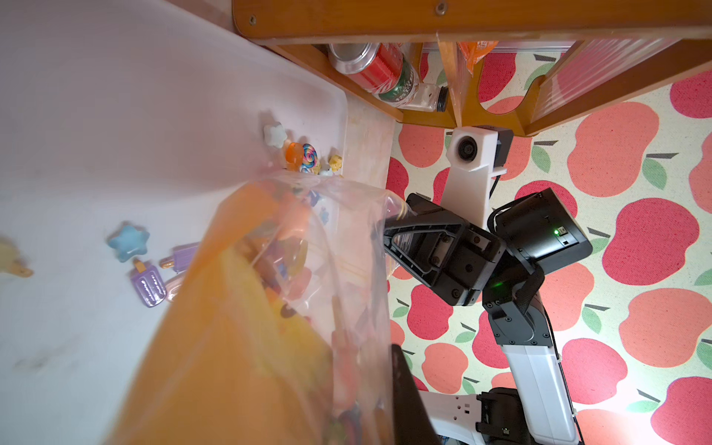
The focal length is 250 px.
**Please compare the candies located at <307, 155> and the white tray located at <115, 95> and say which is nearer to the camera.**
the white tray

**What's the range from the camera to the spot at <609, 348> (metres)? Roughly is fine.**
0.62 metres

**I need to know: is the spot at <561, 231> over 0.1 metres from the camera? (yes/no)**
yes

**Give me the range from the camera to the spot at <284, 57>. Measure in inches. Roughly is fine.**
9 inches

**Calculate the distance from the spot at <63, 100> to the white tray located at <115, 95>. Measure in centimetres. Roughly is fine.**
2 centimetres

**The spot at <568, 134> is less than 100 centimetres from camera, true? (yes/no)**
yes

